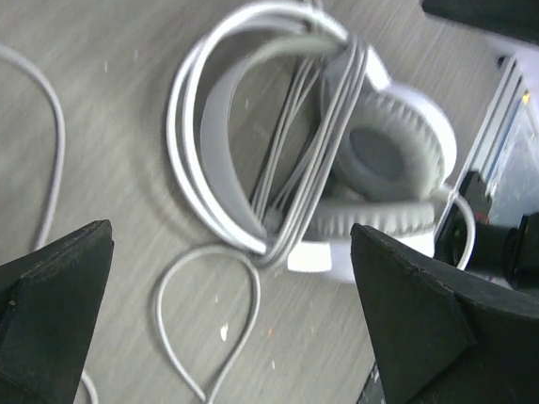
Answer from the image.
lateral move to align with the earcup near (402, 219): 11 centimetres to the right
